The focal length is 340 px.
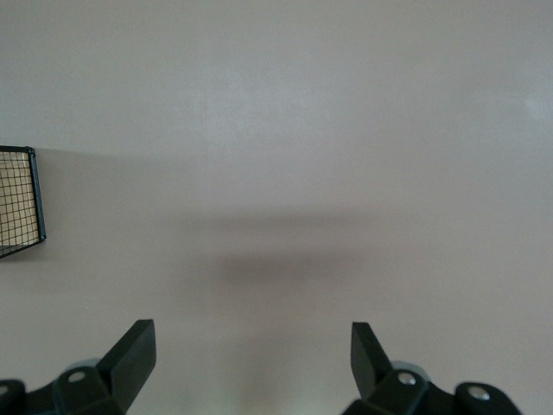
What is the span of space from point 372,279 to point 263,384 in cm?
28.7

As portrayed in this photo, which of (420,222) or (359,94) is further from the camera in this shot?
(420,222)

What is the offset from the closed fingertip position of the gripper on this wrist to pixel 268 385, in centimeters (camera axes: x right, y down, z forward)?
(-0.9, 27.5, 46.8)

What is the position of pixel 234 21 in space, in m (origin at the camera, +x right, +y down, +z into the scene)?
(-0.070, -0.298, 0.527)

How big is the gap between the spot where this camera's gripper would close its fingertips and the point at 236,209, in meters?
0.420

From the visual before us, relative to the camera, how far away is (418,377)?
0.105m

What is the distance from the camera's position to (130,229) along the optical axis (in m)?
0.573

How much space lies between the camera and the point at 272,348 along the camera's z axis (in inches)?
24.41

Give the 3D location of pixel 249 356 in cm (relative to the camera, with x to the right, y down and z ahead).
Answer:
(-5.5, 27.5, 62.0)

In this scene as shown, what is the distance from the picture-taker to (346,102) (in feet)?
1.821

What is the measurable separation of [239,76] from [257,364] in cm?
51.3

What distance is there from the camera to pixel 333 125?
560mm

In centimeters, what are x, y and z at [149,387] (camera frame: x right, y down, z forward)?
(-24.3, 33.6, 62.2)

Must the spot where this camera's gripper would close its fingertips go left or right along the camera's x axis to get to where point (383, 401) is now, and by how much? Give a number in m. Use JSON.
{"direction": "right", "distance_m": 0.041}

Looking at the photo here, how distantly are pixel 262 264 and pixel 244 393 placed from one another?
0.260 m

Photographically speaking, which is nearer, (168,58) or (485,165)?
(168,58)

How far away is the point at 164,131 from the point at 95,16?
20.2 cm

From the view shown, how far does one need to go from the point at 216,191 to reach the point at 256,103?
16.1 cm

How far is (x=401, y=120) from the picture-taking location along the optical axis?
1.849 ft

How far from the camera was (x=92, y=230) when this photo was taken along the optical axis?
1.872 feet

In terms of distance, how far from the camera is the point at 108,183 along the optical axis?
559mm

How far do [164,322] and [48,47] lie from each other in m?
0.492

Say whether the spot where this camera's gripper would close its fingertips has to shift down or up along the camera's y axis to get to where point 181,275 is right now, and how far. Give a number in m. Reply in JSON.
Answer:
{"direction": "down", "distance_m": 0.058}

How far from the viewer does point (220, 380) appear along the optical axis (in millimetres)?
626
